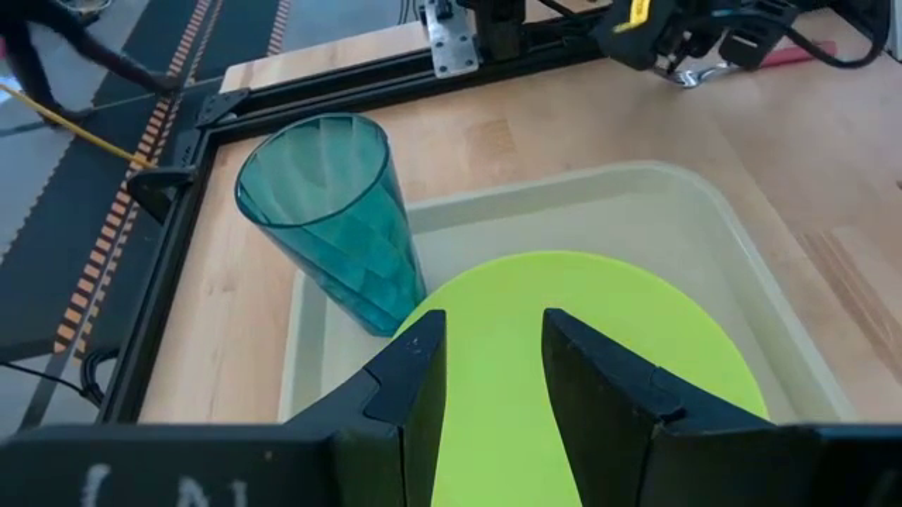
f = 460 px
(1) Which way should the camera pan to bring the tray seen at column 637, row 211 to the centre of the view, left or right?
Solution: right
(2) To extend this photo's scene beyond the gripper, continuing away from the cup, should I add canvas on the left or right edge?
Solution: right
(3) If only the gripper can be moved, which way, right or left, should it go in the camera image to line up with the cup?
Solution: left
